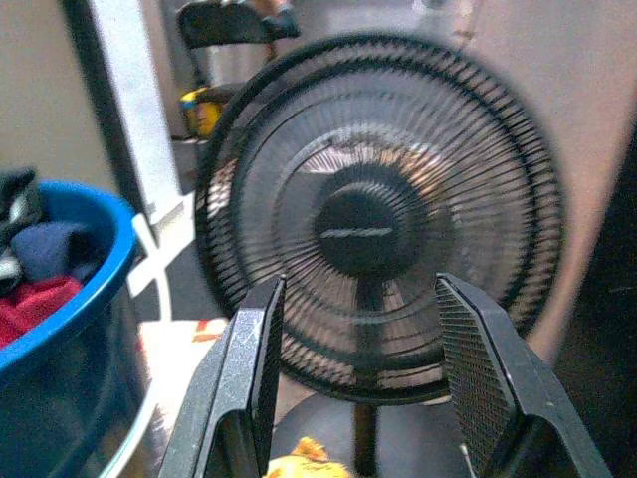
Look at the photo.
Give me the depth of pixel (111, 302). Approximately 10.6 inches.
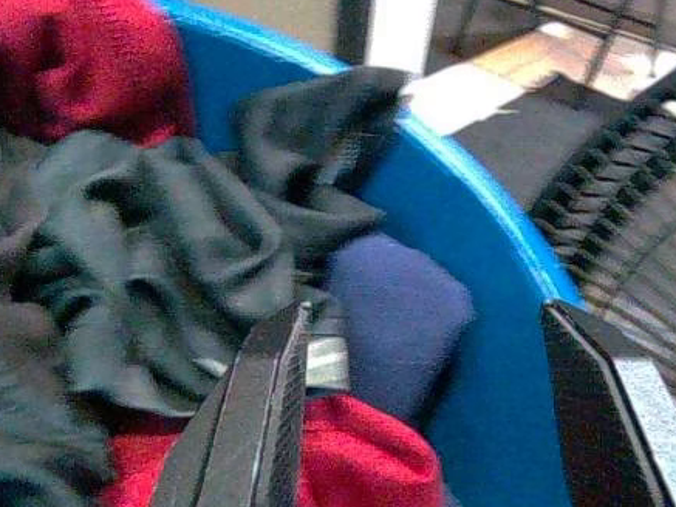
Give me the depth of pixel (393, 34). Approximately 42.2 inches.
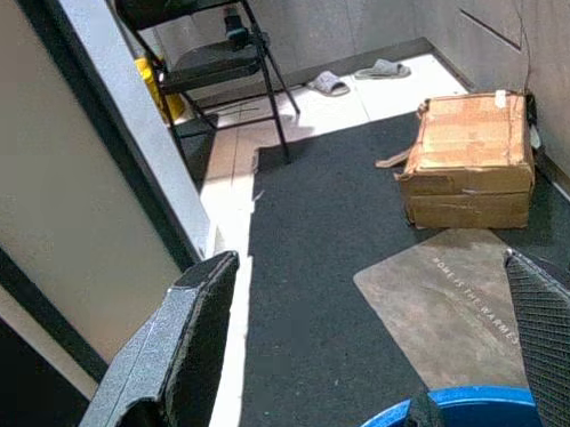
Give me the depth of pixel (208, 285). Approximately 3.6 inches.
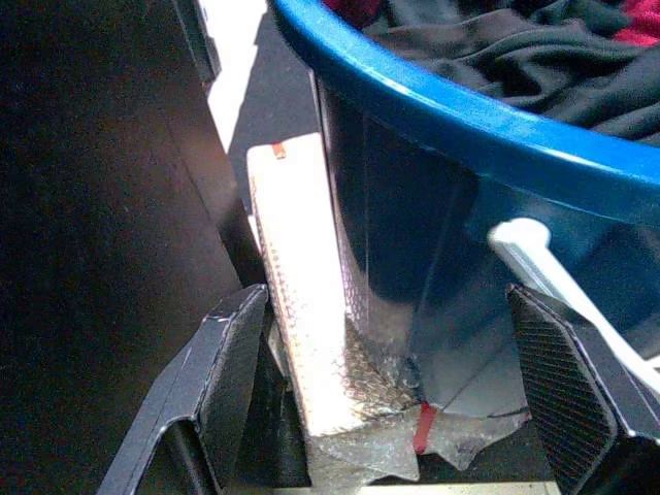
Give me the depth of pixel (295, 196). Approximately 21.6 inches.
